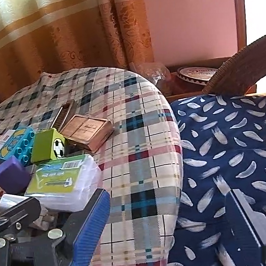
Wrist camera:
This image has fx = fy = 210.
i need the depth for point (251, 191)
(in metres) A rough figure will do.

0.20 m.

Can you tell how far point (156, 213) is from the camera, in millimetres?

152 mm.

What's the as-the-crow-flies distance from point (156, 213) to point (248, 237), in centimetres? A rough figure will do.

9 cm.

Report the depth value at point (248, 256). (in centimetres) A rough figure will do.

6 cm.

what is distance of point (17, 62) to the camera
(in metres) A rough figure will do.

0.67 m.

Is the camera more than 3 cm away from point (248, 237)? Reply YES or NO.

YES.

